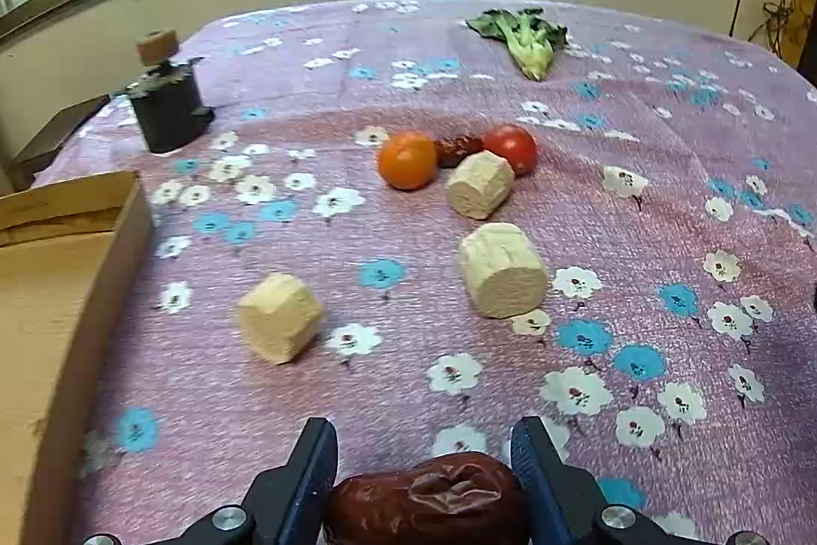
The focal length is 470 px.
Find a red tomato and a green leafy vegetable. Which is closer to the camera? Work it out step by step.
Red tomato: pixel (510, 143), depth ≈ 24.1 cm
Green leafy vegetable: pixel (530, 38), depth ≈ 37.0 cm
Comparison: 24.1 < 37.0
Closer to the camera: red tomato
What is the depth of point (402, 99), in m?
0.327
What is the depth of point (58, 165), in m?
0.302
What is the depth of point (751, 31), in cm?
98.9
